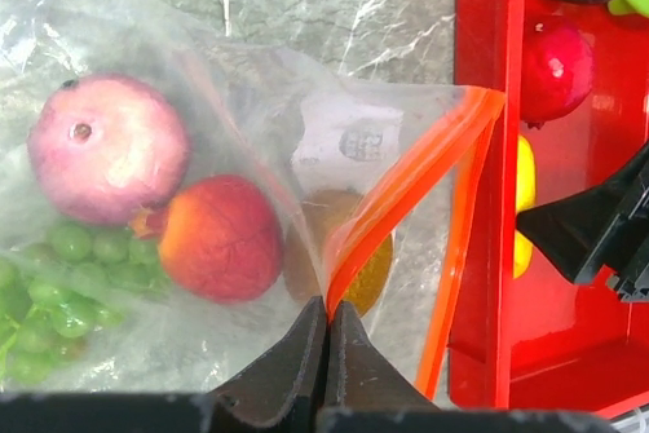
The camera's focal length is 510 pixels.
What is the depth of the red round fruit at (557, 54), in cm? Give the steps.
Physical size ~ 7.2 cm
Endpoints: (556, 118), (559, 15)
Size in the image = sqrt((559 - 556)**2 + (118 - 15)**2) = 103 px
Depth = focal length * physical size / size in the image = 510 * 7.2 / 103 = 35.7 cm
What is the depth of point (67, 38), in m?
0.27
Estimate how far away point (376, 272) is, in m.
0.27
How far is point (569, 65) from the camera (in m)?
0.35
